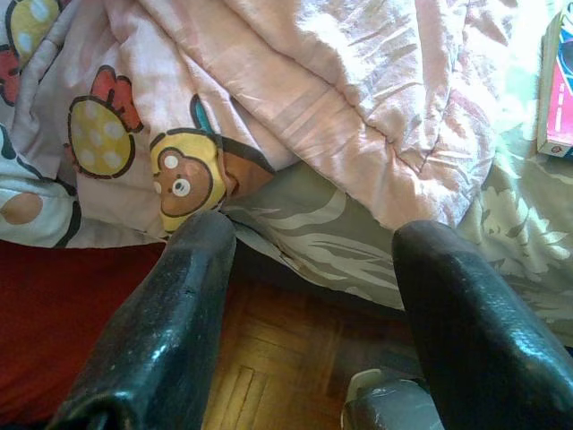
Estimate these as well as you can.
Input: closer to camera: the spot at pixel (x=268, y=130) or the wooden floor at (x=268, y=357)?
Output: The spot at pixel (x=268, y=130)
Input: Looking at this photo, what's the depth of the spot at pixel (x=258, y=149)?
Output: 25.9cm
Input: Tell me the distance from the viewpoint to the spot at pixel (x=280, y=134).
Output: 26.0cm
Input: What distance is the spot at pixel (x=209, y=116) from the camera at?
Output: 25.4cm
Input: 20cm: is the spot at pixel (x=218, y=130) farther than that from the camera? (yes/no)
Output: Yes
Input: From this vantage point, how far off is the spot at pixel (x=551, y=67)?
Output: 28.8cm
